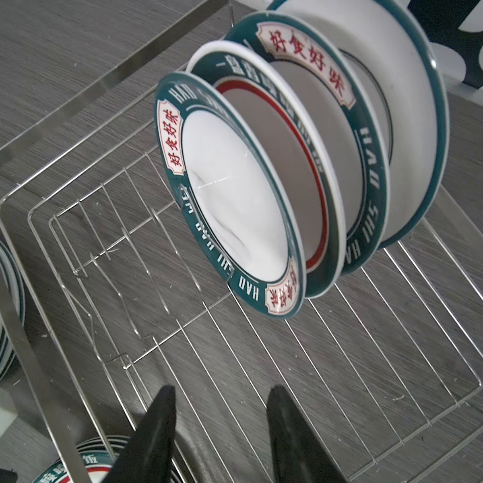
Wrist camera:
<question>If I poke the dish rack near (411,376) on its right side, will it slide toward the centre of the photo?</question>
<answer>yes</answer>
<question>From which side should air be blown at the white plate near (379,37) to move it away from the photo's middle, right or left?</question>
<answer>left</answer>
